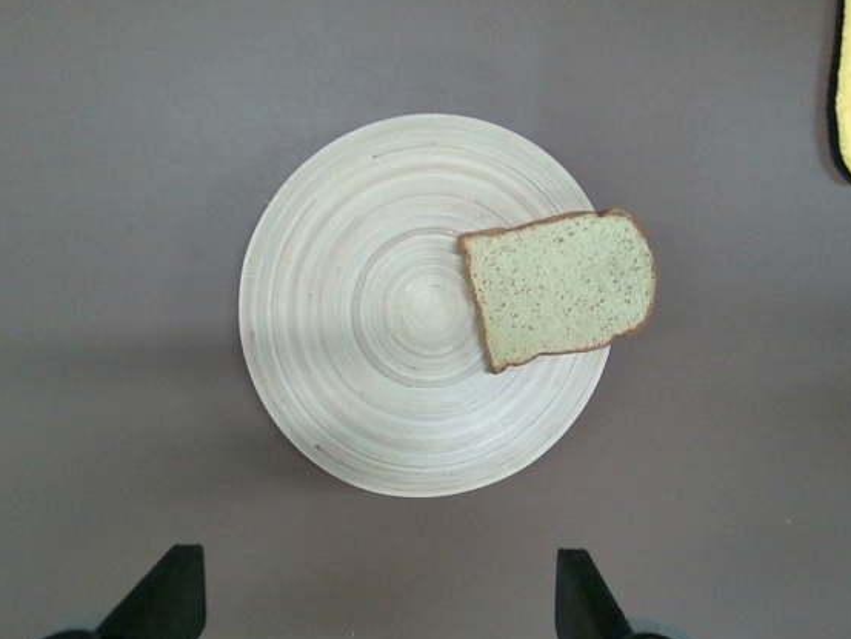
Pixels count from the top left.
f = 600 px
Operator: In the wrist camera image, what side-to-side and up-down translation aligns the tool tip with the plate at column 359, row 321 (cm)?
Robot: left: 3.9, up: 4.5
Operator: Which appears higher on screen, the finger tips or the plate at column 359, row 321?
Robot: the plate at column 359, row 321
